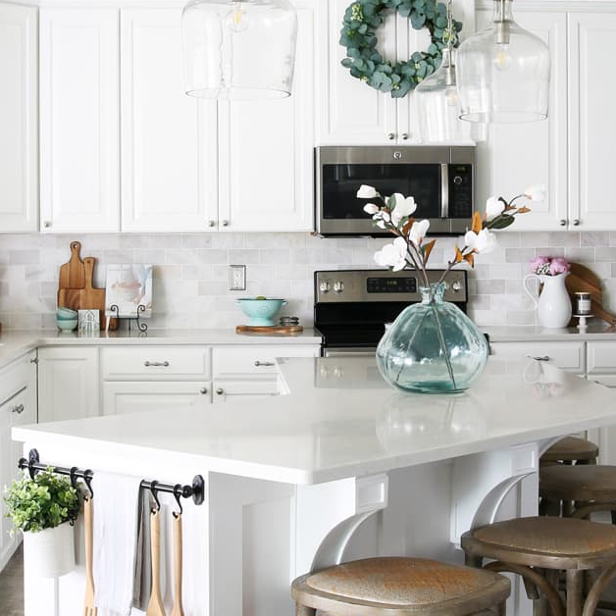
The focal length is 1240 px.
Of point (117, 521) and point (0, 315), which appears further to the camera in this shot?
point (0, 315)

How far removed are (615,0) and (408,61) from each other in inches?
43.6

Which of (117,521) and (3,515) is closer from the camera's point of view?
(117,521)

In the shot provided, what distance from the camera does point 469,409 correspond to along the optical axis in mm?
3151

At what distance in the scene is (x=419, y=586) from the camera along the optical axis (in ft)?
7.92

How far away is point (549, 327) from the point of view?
593 cm

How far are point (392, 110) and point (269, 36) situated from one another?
2.98 meters

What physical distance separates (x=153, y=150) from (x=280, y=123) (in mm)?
598

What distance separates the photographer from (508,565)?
2.85 metres

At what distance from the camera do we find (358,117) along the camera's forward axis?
5682mm

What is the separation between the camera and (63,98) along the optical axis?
572 centimetres

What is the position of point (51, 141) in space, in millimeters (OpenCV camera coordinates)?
(-1176, -761, 5717)

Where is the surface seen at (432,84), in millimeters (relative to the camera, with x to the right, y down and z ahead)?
(362, -650, 3620)

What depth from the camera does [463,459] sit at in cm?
313

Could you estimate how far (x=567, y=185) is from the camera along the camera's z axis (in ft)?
19.2

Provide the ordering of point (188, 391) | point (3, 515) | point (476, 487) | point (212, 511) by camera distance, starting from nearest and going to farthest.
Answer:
point (212, 511), point (476, 487), point (3, 515), point (188, 391)

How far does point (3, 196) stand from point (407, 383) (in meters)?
2.88

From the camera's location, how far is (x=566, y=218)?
5.85m

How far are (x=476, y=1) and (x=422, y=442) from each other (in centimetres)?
360

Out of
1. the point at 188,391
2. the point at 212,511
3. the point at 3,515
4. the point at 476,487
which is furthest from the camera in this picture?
the point at 188,391

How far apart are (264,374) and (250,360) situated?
9cm

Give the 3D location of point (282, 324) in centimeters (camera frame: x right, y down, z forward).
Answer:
(-12, 8, 600)

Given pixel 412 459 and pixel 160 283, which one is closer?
pixel 412 459
